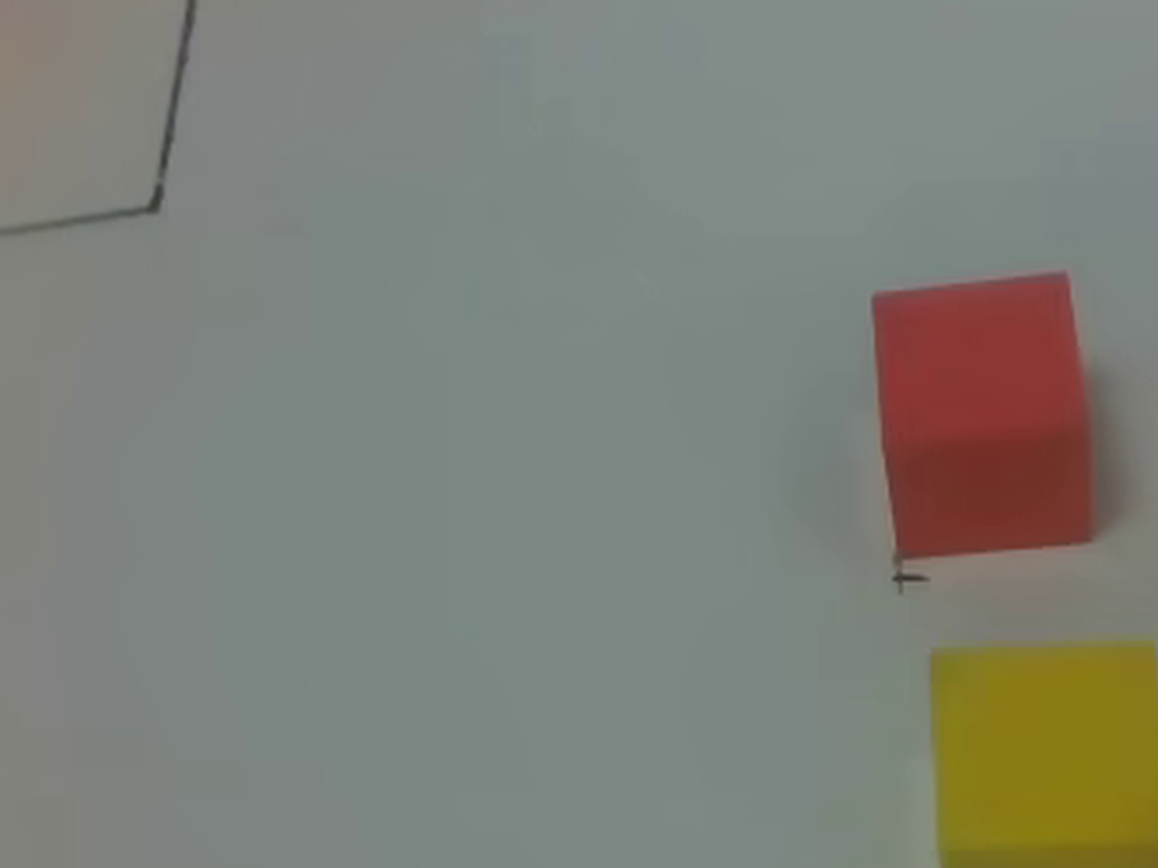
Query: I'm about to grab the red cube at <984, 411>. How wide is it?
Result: approx. 3.9 cm
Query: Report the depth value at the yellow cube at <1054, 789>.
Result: approx. 35.6 cm
